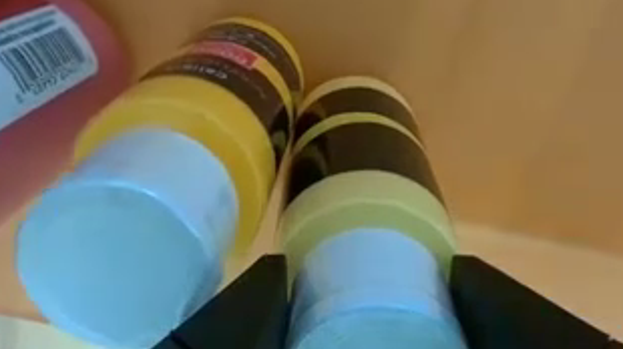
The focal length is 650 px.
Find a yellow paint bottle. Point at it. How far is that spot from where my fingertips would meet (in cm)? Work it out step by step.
Where the fingertips would meet: pixel (365, 284), depth ≈ 11.0 cm
Yellow paint bottle: pixel (131, 233), depth ≈ 8.6 cm
Forward = object depth - fingertip depth = 8.6 - 11.0 = -2.4 cm
Right of the fingertips ≈ -3.3 cm
Down from the fingertips ≈ -1.1 cm
Straight-line distance = √(forward² + right² + down²) = √((-2.4)² + (-3.3)² + (-1.1)²) = 4.2 cm
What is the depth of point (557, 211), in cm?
18.4
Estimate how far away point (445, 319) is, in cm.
8.5
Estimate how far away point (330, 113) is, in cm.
14.3
